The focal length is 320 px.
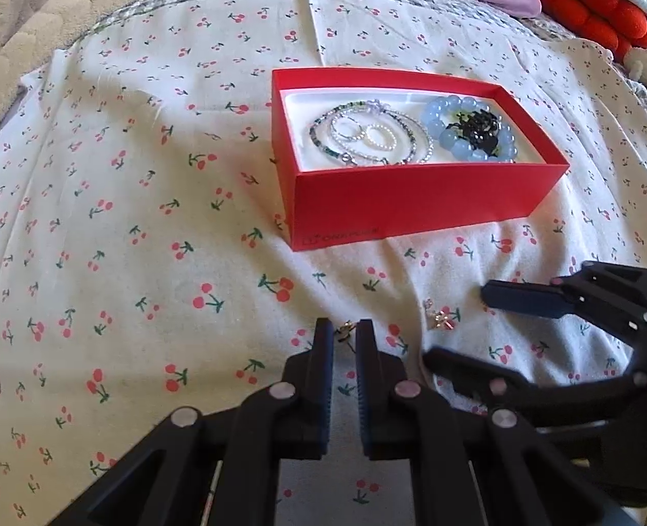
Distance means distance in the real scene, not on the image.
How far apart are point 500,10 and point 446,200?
0.672 metres

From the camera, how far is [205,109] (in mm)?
207

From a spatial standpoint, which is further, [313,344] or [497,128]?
[497,128]

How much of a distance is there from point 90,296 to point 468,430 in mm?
184

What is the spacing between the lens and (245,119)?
0.691 ft

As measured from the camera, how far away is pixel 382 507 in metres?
0.109

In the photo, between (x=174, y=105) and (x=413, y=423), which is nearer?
(x=413, y=423)

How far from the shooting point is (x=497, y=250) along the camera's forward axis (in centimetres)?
17.7

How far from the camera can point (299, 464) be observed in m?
0.117

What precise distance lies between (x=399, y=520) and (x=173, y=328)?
0.458ft

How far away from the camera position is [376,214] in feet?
0.504

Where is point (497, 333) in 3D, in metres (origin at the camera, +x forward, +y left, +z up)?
(0.156, -0.097, -0.041)

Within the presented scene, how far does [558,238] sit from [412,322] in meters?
0.134

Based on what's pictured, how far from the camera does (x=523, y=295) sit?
0.478ft

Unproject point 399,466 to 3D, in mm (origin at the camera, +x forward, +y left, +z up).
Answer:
(120, -33, -93)

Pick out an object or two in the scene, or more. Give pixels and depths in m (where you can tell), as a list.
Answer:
- beige quilt (21, 3)
- red box (407, 198): 0.147 m
- cherry-print sheet (124, 234): 0.158 m
- tiny gold earring (346, 328): 0.151 m

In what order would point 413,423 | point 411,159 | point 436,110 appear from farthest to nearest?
point 436,110
point 411,159
point 413,423

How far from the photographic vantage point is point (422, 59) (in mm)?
279
